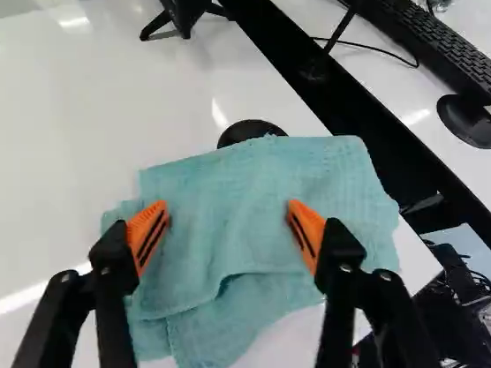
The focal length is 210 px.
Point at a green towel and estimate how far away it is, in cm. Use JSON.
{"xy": [224, 274], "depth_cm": 14.7}
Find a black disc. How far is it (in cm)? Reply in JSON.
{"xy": [242, 131], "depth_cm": 24.7}
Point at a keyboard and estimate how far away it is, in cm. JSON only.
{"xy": [452, 58], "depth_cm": 28.5}
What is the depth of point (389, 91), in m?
0.288
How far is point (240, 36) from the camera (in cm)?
33.1
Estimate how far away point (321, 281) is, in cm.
12.3
